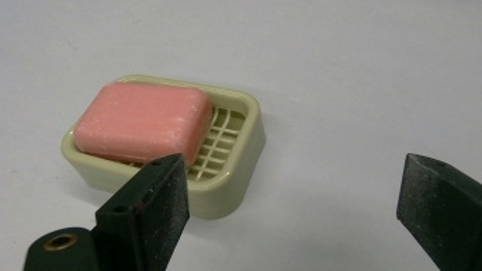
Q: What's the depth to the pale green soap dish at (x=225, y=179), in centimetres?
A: The range from the camera to the pale green soap dish at (x=225, y=179) is 17.5 cm.
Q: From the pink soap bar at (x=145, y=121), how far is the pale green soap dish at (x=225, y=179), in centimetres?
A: The Euclidean distance from the pink soap bar at (x=145, y=121) to the pale green soap dish at (x=225, y=179) measures 6.3 cm.
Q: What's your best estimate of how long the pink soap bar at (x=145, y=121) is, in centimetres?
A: Measured end to end, the pink soap bar at (x=145, y=121) is approximately 7.8 cm.
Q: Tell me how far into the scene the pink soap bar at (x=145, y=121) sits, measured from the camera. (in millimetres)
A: The pink soap bar at (x=145, y=121) lies at roughly 187 mm from the camera.
